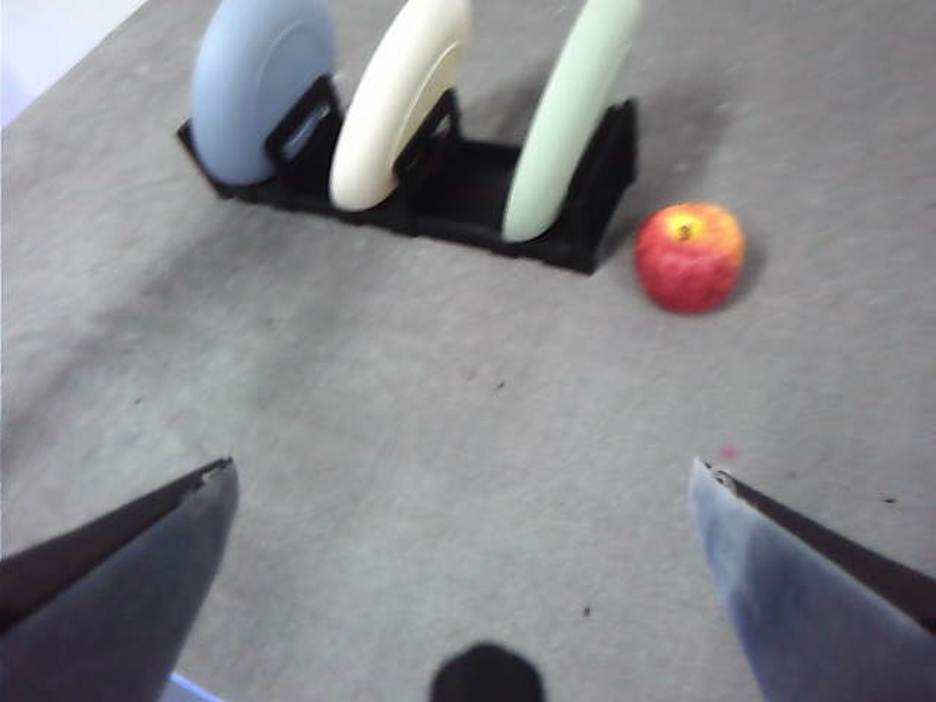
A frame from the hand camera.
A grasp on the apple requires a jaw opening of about 68 mm.
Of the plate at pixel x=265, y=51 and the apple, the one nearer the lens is the apple.
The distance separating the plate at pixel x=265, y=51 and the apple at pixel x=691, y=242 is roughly 350 mm.
